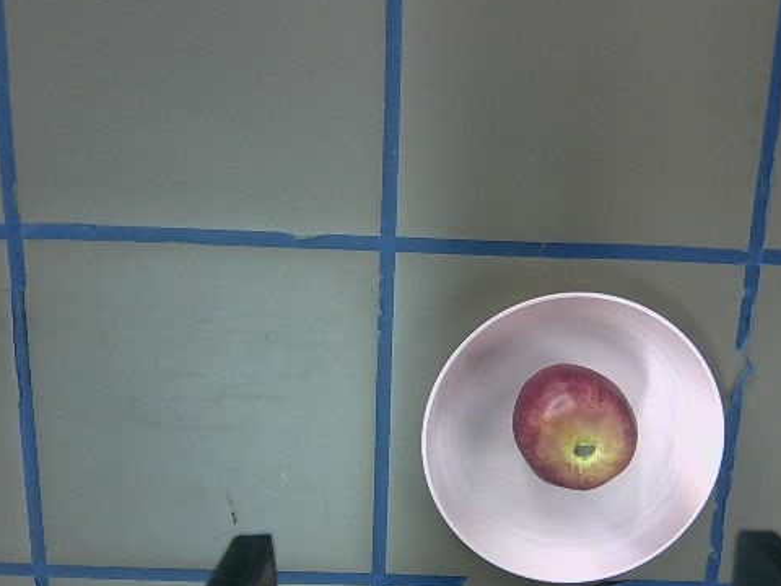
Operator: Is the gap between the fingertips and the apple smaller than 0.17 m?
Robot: no
